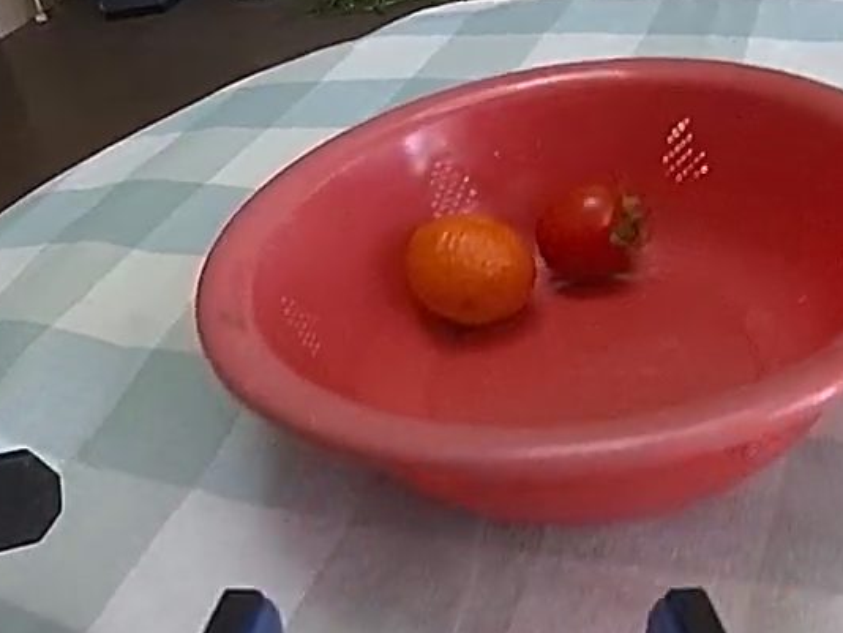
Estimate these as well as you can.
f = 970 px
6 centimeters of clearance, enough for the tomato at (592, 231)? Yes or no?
yes
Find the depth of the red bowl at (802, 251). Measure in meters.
about 0.276 meters
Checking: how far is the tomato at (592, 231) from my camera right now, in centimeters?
about 29.8 centimeters
